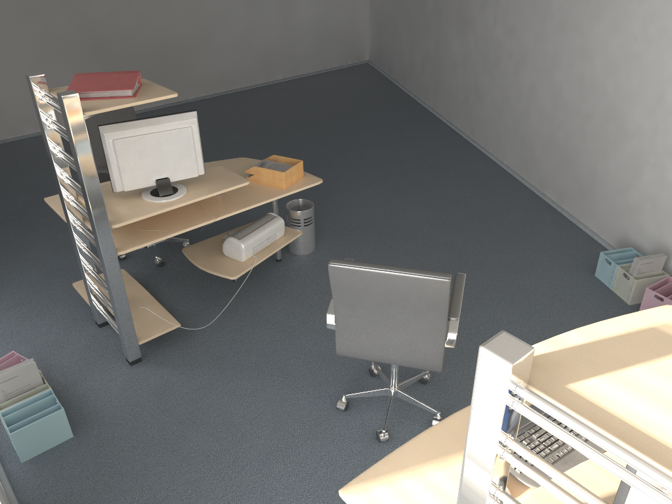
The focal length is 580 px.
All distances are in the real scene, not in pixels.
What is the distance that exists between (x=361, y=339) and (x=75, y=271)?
2.62 metres

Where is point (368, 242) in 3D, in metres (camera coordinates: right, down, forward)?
(0.25, -0.07, 4.55)

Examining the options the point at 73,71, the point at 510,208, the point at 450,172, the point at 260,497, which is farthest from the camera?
the point at 73,71

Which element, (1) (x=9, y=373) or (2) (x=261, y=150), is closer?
(1) (x=9, y=373)

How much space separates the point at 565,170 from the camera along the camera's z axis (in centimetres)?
485

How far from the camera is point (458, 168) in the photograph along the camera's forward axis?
19.0ft

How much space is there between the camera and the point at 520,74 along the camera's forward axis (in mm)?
5317

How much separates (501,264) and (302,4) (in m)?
5.92

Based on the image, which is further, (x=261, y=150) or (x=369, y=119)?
(x=369, y=119)

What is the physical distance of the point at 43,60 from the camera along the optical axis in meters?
6.58

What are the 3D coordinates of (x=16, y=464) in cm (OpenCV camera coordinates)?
(-152, 101, 277)

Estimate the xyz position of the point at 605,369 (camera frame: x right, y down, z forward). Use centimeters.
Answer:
(53, 23, 115)

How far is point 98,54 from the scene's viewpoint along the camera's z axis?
22.8 ft

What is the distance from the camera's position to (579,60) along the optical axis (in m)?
4.49

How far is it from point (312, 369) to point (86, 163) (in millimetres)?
1611

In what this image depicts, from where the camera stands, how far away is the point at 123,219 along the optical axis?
300 centimetres

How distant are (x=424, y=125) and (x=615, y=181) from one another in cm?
303

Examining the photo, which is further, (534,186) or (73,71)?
(73,71)

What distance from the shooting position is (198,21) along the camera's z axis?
299 inches

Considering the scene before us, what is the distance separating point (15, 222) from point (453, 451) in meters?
4.42

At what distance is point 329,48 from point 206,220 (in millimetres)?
6606

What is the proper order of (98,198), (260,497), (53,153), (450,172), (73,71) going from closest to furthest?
1. (260,497)
2. (98,198)
3. (53,153)
4. (450,172)
5. (73,71)

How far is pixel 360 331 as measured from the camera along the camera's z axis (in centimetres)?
256
